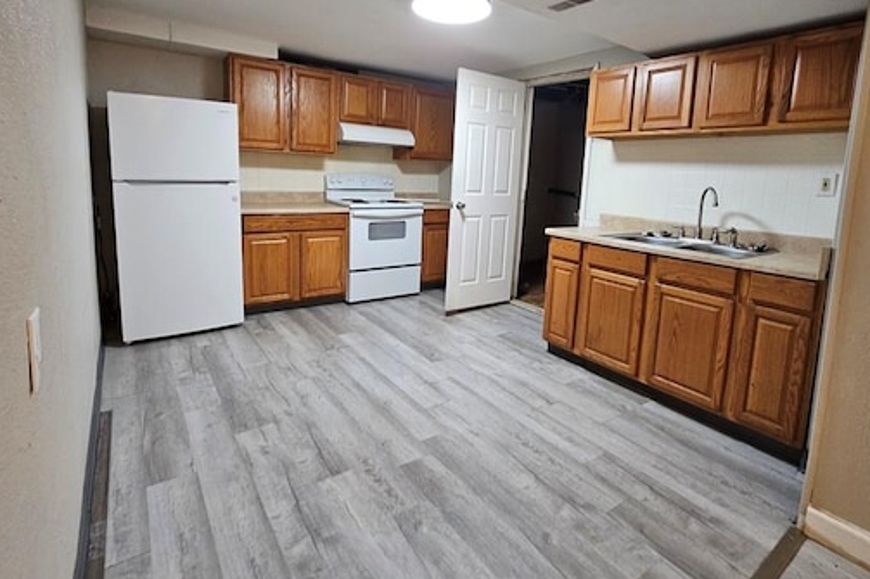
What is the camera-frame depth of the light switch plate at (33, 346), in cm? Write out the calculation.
Opposite edges: (32, 309), (36, 394)
Actual span across the line of sight ≈ 15.1 cm
Span in pixels = √((36 − 32)² + (394 − 309)²) = 85 px
Focal length ≈ 460 px
Depth = focal length × actual span / span in pixels = 460 × 15.1 / 85 = 81.7 cm
